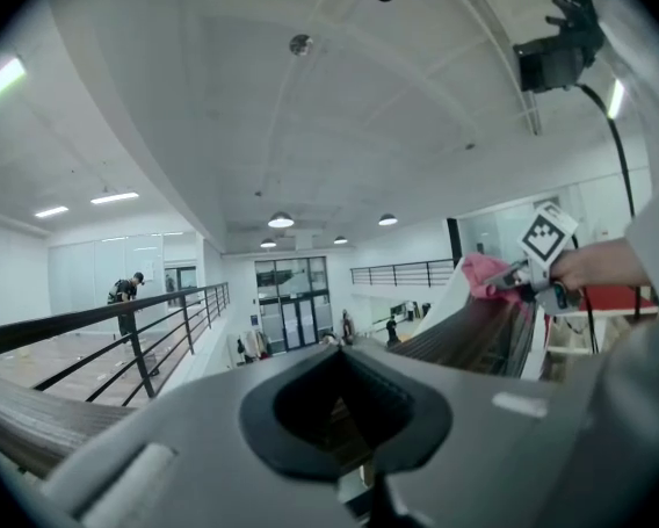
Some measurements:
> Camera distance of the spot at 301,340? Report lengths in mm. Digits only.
7601
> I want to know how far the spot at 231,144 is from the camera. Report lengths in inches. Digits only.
101.2
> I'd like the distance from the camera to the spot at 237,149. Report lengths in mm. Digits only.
2729
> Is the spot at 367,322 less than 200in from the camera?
No.
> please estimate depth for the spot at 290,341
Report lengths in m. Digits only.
7.356
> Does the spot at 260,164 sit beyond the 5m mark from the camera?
No.
